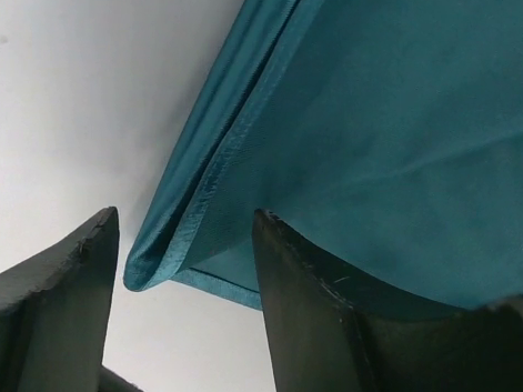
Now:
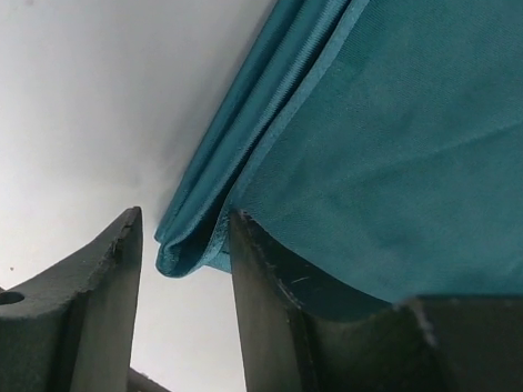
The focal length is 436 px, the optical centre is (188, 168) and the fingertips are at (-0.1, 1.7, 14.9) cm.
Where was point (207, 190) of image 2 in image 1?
[170, 200]
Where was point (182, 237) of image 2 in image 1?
[144, 248]
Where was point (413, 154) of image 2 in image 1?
[380, 175]
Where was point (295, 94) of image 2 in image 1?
[247, 104]
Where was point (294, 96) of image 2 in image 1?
[246, 105]
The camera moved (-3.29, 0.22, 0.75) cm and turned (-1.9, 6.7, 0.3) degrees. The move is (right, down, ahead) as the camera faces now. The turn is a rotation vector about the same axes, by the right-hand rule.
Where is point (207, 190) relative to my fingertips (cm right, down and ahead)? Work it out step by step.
Same point in image 1: (170, 200)
Lens distortion: small
With the camera's turn undone = (170, 200) rotated by (1.9, -6.7, -0.3) degrees = (119, 186)
Shift in x = 119 - 207 = -88 px
Pixels from centre = 119 - 188 = -69 px
Depth = (focal length × move right - pixels from centre × move ahead) / shift = (436 × (-3.29) - (-69) × 0.75) / (-88) = (-1434.44 - (-51.75)) / (-88) = -1382.69 / (-88) = 15.7 cm
Right of the camera = (x - centre x) × depth / focal length = (207 - 188) × 15.7 / 436 = 0.7 cm
Down from the camera = (y - centre y) × depth / focal length = (190 - 168) × 15.7 / 436 = 0.8 cm
Offset = (right, down, depth) - fingertips = (0.7, 0.8, 15.7) - (-0.1, 1.7, 14.9) = (0.8, -0.9, 0.8) cm
Is that point where the fingertips would close? maybe
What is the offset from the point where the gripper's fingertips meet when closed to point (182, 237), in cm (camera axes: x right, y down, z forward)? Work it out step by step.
Same point in image 1: (144, 248)
Lens distortion: small
With the camera's turn undone = (144, 248) rotated by (1.9, -6.7, -0.3) degrees = (92, 235)
Shift in x = 92 - 182 = -90 px
Pixels from centre = 92 - 188 = -96 px
Depth = (focal length × move right - pixels from centre × move ahead) / shift = (436 × (-3.29) - (-96) × 0.75) / (-90) = (-1434.44 - (-72)) / (-90) = -1362.44 / (-90) = 15.1 cm
Right of the camera = (x - centre x) × depth / focal length = (182 - 188) × 15.1 / 436 = -0.2 cm
Down from the camera = (y - centre y) × depth / focal length = (237 - 168) × 15.1 / 436 = 2.4 cm
Offset = (right, down, depth) - fingertips = (-0.2, 2.4, 15.1) - (-0.1, 1.7, 14.9) = (-0.1, 0.7, 0.2) cm
Is that point where the fingertips would close? yes
